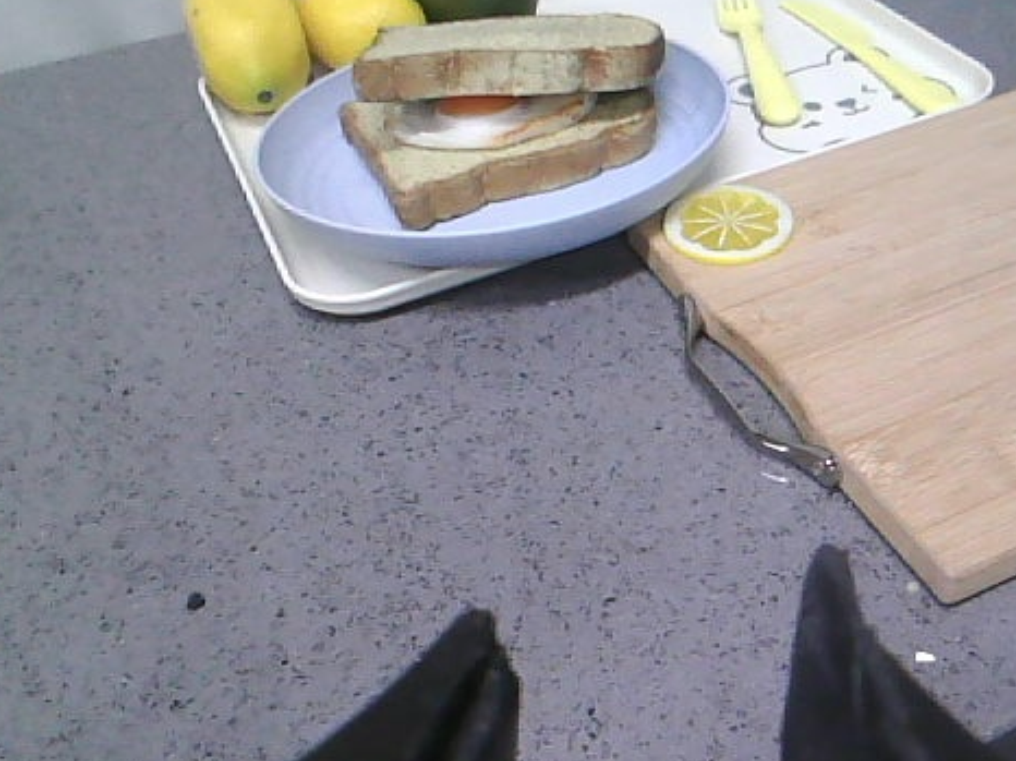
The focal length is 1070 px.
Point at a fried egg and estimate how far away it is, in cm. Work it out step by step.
Pixel: (452, 121)
Opposite edges: (393, 127), (580, 118)
Apparent span = sqrt((580 - 393)**2 + (127 - 118)**2) = 187 px
Actual span ~ 8.8 cm
Distance = focal length * actual span / apparent span = 1070 * 8.8 / 187 = 50.4 cm
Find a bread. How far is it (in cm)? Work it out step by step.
Pixel: (543, 51)
Opposite edges: (355, 62), (664, 50)
Apparent span = sqrt((664 - 355)**2 + (62 - 50)**2) = 309 px
Actual span ~ 13.9 cm
Distance = focal length * actual span / apparent span = 1070 * 13.9 / 309 = 48.1 cm
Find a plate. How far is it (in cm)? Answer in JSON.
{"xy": [310, 171], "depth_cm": 52.3}
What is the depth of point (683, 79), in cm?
53.5
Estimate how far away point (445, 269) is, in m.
0.46
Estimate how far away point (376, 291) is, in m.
0.45
